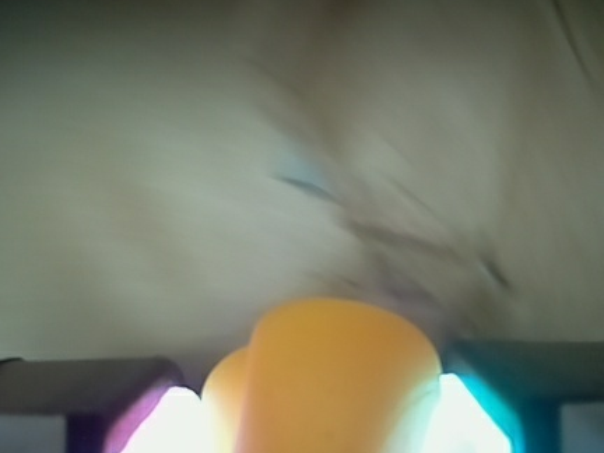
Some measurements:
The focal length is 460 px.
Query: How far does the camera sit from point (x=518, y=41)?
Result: 9.1 centimeters
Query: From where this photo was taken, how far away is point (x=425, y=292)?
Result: 9.0 centimeters
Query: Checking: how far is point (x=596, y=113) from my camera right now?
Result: 9.1 centimeters
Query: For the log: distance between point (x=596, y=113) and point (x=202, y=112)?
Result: 8.0 centimeters
